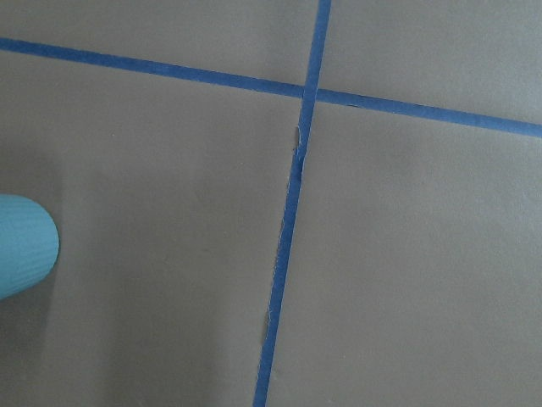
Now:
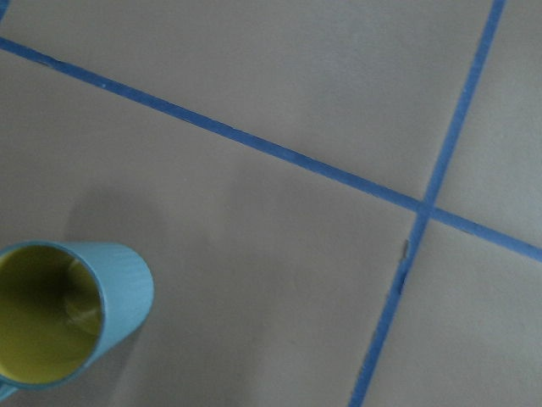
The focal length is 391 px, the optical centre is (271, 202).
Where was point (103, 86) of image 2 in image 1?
[4, 45]
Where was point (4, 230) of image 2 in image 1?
out of view
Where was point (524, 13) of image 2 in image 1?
out of view
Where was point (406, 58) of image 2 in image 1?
out of view
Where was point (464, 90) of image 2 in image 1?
out of view
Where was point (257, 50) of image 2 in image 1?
out of view
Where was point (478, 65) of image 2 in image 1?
out of view
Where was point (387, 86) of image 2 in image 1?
out of view
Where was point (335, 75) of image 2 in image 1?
out of view
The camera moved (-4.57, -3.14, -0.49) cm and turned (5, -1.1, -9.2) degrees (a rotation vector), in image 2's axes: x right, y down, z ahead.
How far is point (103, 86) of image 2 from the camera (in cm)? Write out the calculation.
Same point in image 1: (4, 45)
Lens distortion: small
With the camera's turn undone = (4, 45) rotated by (-5, 1.1, 9.2) degrees = (48, 47)
Shift in x = 48 − 103 = -55 px
Pixels from centre = 48 − 271 = -223 px
Depth = (focal length × move right − pixels from centre × move ahead) ÷ shift = (391 × (-4.57) − (-223) × (-0.49)) ÷ (-55) = (-1786.87 − 109.27) ÷ (-55) = -1896.14 ÷ (-55) = 34.5 cm
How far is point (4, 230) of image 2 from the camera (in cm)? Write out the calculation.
Same point in image 1: out of view, so can't triangulate
Estimated depth ≈ 32.8 cm
